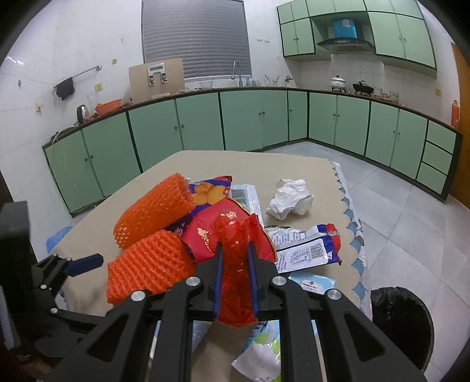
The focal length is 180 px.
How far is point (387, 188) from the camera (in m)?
1.21
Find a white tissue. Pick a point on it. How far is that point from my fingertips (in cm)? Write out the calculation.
Where the fingertips would meet: at (237, 249), depth ≈ 12.9 cm
White tissue: at (293, 197), depth ≈ 27.0 cm
Ahead = object depth - fingertip depth = 27.0 - 12.9 = 14.1 cm
Right of the fingertips ≈ 8.8 cm
Down from the fingertips ≈ -4.1 cm
Straight-line distance = √(ahead² + right² + down²) = √(14.1² + 8.8² + (-4.1)²) = 17.1 cm
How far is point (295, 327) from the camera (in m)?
0.05
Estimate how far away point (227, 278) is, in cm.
10.8
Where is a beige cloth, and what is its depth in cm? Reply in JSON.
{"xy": [258, 169], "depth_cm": 44.7}
